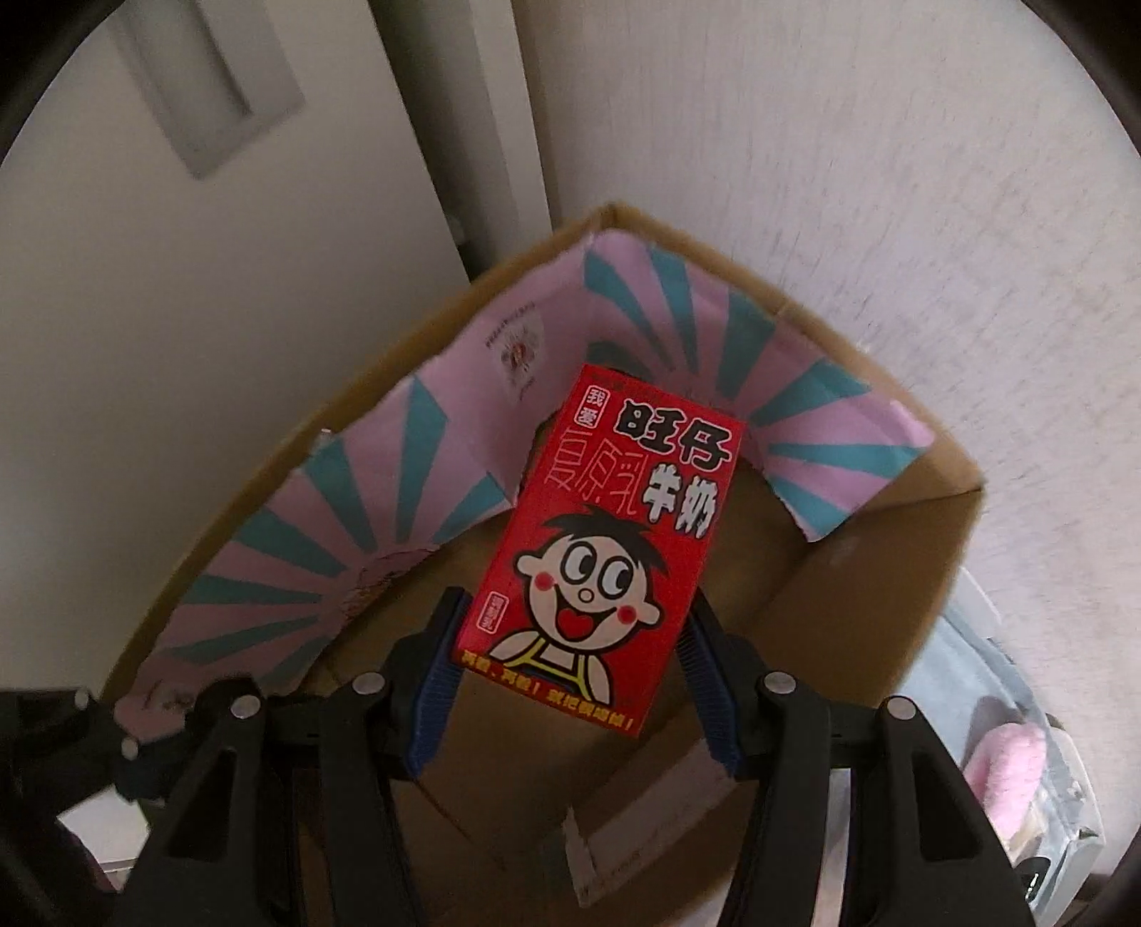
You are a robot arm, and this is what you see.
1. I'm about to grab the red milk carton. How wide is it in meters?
0.039m.
